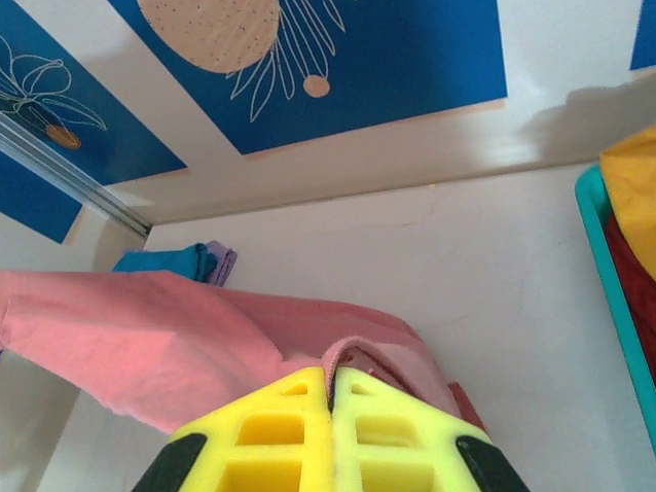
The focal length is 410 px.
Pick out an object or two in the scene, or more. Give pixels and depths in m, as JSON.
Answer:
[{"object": "mustard-yellow shirt", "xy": [631, 174], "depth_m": 0.406}, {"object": "dark red shirt", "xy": [634, 277], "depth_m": 0.412}]

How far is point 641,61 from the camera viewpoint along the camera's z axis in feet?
1.428

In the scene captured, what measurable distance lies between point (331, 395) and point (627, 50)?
0.531 metres

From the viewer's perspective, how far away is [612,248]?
1.415ft

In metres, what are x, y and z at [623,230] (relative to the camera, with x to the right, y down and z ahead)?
(0.305, -0.016, 0.414)

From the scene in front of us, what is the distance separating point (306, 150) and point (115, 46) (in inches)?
11.76

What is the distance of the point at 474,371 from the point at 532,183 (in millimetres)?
279

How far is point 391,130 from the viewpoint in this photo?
581mm

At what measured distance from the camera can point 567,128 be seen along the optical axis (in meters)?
0.526

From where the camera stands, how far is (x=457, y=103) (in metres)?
0.522

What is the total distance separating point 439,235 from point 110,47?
0.524 metres

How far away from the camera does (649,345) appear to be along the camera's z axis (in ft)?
1.247

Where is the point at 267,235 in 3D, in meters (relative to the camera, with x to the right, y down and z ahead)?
(-0.111, -0.020, 0.749)

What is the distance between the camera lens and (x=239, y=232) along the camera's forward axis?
788 millimetres

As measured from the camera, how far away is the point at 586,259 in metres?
0.486

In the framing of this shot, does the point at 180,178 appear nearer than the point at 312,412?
No

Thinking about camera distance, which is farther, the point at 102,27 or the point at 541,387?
the point at 102,27

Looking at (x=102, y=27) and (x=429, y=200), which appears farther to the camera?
(x=429, y=200)
